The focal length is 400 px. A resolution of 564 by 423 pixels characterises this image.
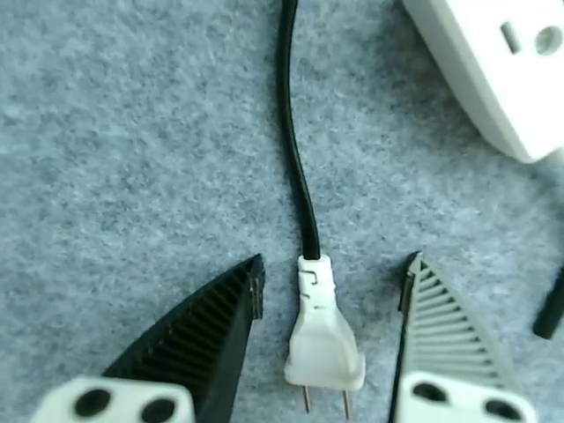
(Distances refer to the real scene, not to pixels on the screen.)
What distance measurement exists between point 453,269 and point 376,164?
3.2cm

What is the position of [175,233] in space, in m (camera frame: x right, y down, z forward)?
(-0.022, 0.004, 0.081)

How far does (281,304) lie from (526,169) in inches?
2.25

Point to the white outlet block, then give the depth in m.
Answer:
(493, 71), 0.062 m

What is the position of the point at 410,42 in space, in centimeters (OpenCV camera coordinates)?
(2.0, -2.7, 6.4)

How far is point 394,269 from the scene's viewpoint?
87 millimetres

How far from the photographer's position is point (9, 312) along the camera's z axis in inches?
3.59

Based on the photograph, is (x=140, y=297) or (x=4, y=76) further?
(x=140, y=297)

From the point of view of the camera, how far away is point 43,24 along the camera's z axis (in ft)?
0.202

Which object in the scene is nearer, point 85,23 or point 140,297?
point 85,23

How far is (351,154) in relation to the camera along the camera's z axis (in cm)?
7.3

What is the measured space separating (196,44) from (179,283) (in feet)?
0.163

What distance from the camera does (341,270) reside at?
0.286 ft

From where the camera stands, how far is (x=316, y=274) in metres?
0.085

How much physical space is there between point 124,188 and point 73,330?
1.67 inches

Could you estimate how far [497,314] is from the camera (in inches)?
3.72

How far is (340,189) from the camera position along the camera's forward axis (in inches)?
3.02

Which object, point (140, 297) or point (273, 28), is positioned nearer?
point (273, 28)
